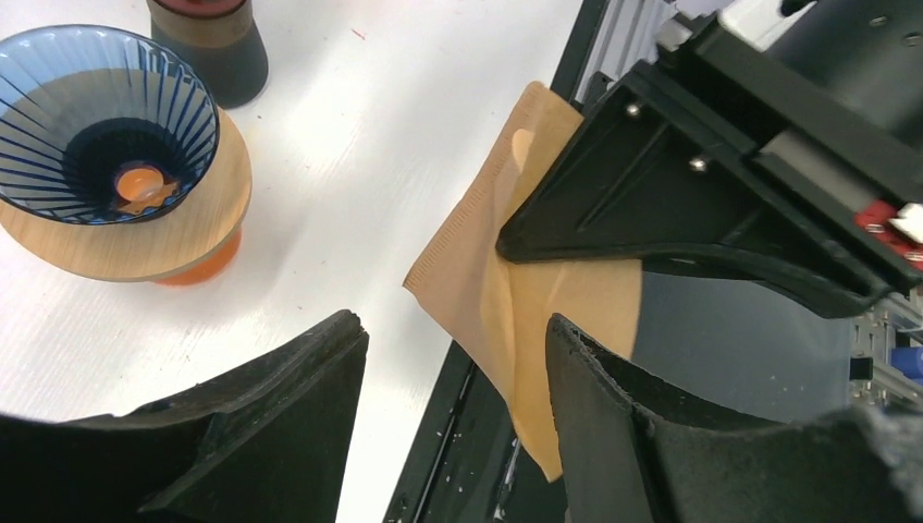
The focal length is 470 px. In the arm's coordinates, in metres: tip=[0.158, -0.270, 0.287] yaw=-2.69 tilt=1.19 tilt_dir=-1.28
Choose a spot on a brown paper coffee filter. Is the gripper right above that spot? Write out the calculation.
Brown paper coffee filter: at (491, 300)
Where the gripper would land: (349, 368)
Error right in the image ≈ 0.023 m
Error up in the image ≈ 0.013 m
Image right, in the arm's axes = (cos(yaw), sin(yaw)) = (cos(-2.69), sin(-2.69)) = (-0.900, -0.436)
Image up, in the arm's axes = (-sin(yaw), cos(yaw)) = (0.436, -0.900)
Move = error right × image right + error up × image up = 0.023 × (-0.900, -0.436) + 0.013 × (0.436, -0.900) = (-0.015, -0.022) m
New position = tip + move = (0.158, -0.270) + (-0.015, -0.022) = (0.143, -0.292) m
Length of the move = √((-0.015)² + (-0.022)²) = 0.027 m
Lined up (within 0.02 m)? 0.027 ≥ 0.02, so no
